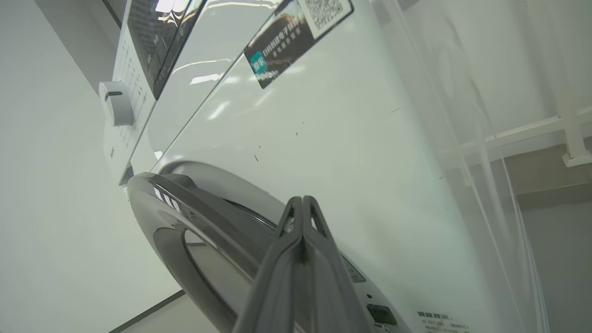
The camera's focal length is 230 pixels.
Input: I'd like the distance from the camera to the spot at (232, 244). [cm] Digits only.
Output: 14.1
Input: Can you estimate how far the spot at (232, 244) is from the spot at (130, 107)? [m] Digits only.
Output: 0.223
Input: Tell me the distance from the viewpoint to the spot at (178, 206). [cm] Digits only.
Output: 16.4
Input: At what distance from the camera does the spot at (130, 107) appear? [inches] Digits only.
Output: 10.1
